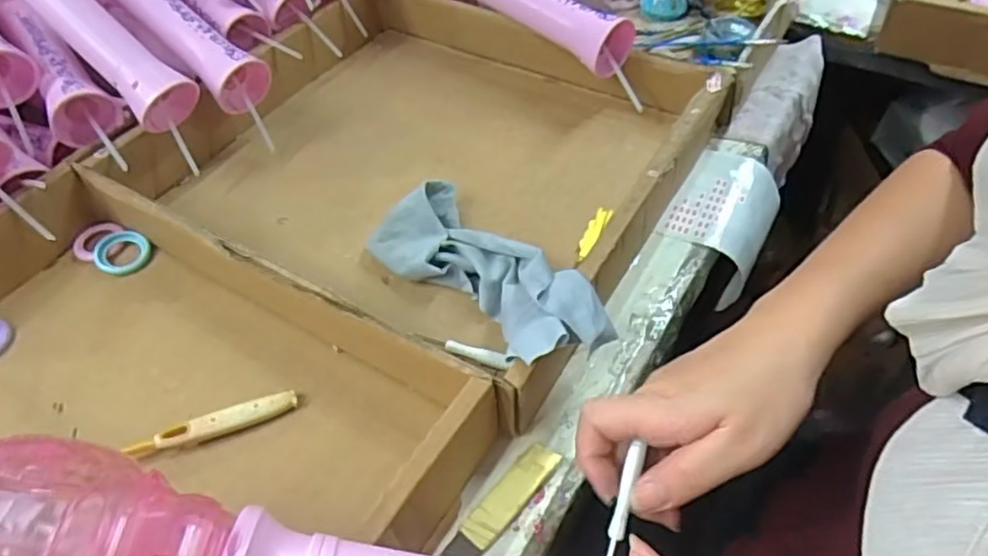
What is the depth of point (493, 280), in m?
0.40
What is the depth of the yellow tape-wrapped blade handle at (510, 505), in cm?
36.2
